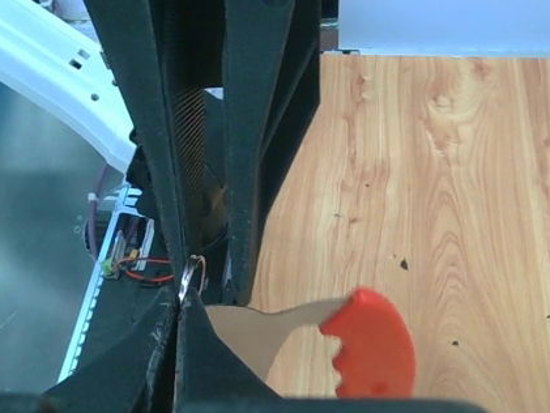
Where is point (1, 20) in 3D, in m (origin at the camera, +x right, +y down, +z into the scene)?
(-0.185, -0.127, 0.364)

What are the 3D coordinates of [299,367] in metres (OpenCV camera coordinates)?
(0.018, 0.124, 0.432)

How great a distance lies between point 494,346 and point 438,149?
0.634ft

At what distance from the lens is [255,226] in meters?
0.149

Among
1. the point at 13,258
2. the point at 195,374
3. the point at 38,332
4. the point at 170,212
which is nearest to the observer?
the point at 195,374

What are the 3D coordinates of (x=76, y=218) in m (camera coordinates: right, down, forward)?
(-0.190, 0.012, 0.518)

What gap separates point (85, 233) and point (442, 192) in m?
0.325

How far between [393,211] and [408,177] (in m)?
0.041

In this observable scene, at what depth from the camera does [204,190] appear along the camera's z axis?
153 millimetres

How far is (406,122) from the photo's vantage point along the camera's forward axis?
1.876 ft

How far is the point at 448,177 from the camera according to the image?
1.741ft

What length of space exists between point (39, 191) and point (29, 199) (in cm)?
1.3

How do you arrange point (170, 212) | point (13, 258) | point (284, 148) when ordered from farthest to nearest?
1. point (13, 258)
2. point (284, 148)
3. point (170, 212)

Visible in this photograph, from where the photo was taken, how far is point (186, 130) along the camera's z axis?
5.53 inches

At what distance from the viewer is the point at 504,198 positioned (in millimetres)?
516

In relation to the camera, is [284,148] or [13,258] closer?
[284,148]

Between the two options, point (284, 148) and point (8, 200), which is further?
point (8, 200)

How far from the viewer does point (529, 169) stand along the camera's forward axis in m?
0.532

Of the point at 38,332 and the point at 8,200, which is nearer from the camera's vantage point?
the point at 38,332

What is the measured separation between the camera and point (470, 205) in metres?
0.512

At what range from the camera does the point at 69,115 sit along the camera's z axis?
38.5cm

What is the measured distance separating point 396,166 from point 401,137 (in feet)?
0.120

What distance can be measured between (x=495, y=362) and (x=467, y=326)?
0.107 ft
